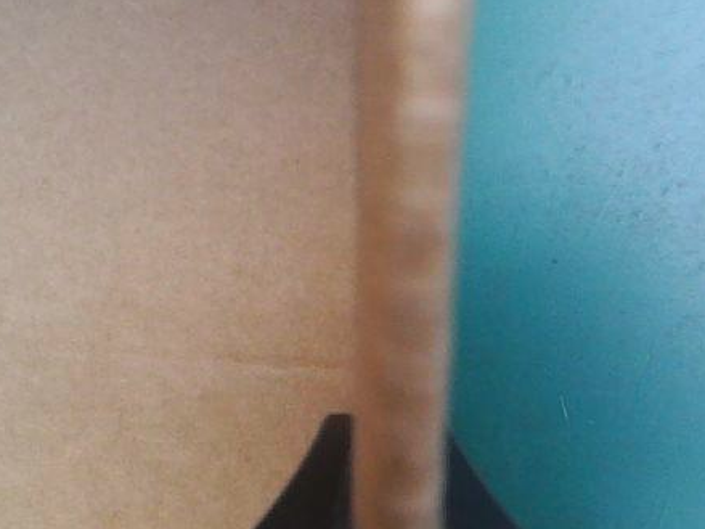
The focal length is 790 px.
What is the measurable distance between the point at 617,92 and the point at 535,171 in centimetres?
4.2

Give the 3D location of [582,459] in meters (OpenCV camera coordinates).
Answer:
(0.085, 0.072, 0.292)

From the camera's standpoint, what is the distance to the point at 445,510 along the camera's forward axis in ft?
0.298

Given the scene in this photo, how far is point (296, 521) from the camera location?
0.087 metres

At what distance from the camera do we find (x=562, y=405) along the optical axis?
296 mm

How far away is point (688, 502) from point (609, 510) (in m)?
0.027

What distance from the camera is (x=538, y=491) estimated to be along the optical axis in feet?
0.974

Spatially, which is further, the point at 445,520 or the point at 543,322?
the point at 543,322

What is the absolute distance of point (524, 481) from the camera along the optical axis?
299mm

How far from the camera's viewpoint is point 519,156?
1.018ft

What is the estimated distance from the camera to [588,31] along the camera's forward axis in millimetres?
304

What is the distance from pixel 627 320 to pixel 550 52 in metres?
0.108

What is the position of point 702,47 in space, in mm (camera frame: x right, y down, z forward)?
(128, -79, 288)

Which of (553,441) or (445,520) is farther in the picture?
(553,441)

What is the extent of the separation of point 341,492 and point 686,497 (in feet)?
0.739

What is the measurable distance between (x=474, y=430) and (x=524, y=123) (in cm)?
12.2

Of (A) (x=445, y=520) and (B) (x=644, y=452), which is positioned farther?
(B) (x=644, y=452)

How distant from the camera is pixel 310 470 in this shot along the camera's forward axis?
9.9 cm

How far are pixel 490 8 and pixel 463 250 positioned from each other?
0.098 metres

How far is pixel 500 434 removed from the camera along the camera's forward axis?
0.997 ft

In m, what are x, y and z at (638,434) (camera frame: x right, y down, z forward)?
(0.103, 0.062, 0.285)
